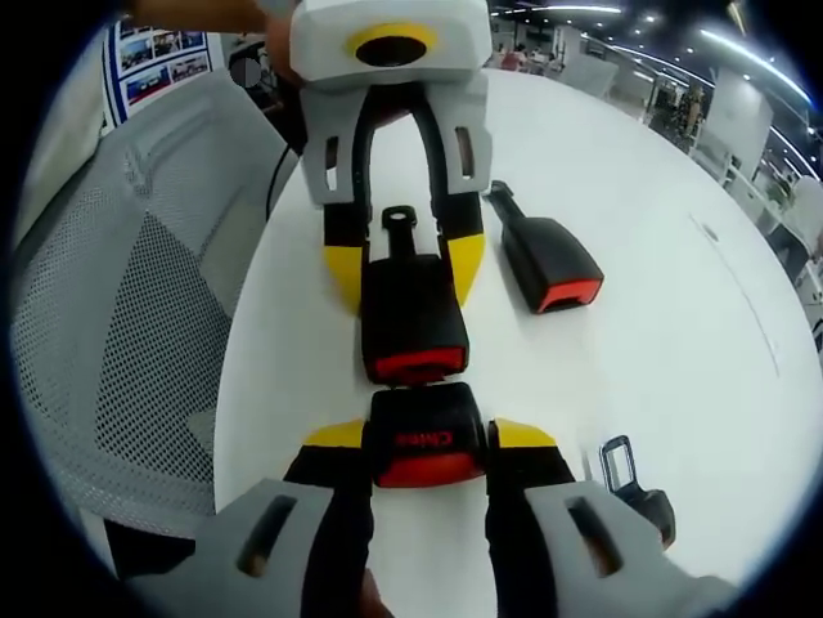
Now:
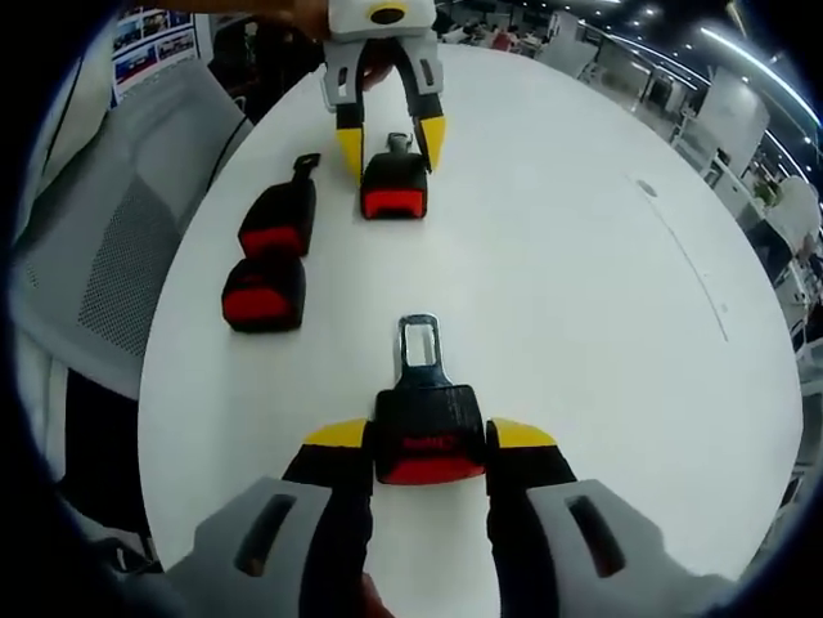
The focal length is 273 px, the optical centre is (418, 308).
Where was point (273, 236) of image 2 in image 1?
[438, 344]
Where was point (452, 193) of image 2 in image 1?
hidden
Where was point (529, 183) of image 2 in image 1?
[635, 244]
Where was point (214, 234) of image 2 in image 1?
[291, 309]
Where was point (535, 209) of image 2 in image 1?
[649, 276]
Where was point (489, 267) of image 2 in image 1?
[639, 354]
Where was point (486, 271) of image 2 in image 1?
[639, 359]
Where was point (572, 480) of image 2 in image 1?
on the gripper
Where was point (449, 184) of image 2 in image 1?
hidden
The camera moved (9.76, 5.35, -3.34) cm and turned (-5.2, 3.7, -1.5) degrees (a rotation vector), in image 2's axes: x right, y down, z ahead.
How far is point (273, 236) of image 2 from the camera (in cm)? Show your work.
In image 1: (438, 344)
Lens distortion: too large to triangulate
Depth by eye ≈ 15.9 cm
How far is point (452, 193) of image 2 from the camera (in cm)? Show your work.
In image 1: hidden, so can't triangulate
Depth by eye ≈ 23.5 cm
